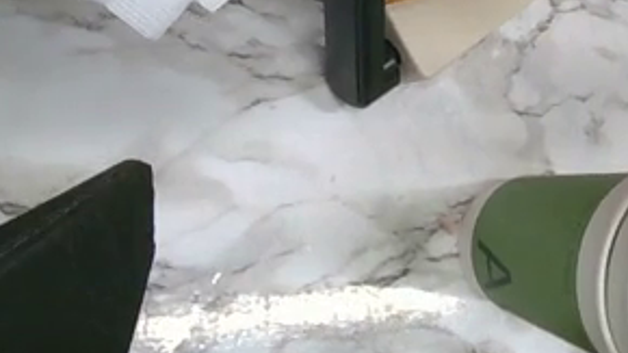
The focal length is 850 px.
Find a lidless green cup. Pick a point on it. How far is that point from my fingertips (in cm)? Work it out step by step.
Where the fingertips would meet: pixel (393, 178), depth ≈ 14.9 cm
Lidless green cup: pixel (538, 232), depth ≈ 34.6 cm
Forward = object depth − fingertip depth = 34.6 − 14.9 = 19.7 cm
Right of the fingertips ≈ 5.0 cm
Down from the fingertips ≈ 4.7 cm
Total distance = √(forward² + right² + down²) = √(19.7² + 5.0² + 4.7²) = 20.9 cm
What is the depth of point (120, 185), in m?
0.130
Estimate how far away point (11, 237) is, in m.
0.104
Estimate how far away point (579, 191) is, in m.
0.341
